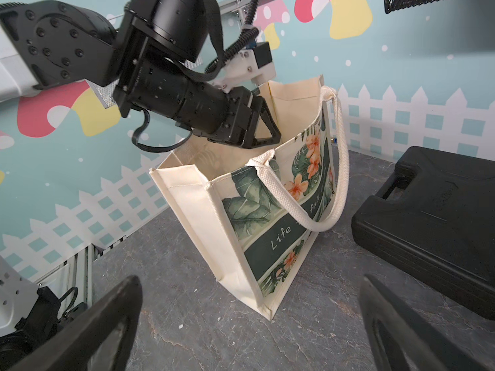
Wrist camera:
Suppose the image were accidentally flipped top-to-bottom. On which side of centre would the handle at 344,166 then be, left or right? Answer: right
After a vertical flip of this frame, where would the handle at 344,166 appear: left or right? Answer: right
